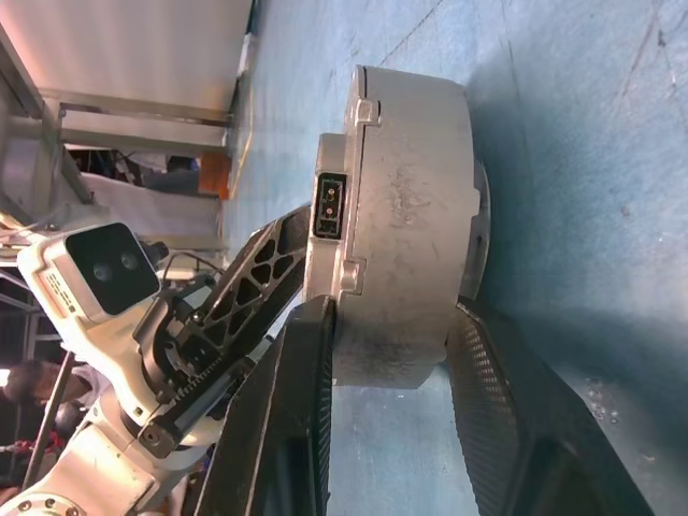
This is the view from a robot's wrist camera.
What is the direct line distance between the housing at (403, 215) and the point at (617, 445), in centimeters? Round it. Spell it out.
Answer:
Six centimetres
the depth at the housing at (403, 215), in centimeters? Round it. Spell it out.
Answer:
Nine centimetres
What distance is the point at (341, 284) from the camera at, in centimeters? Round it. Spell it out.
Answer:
Nine centimetres
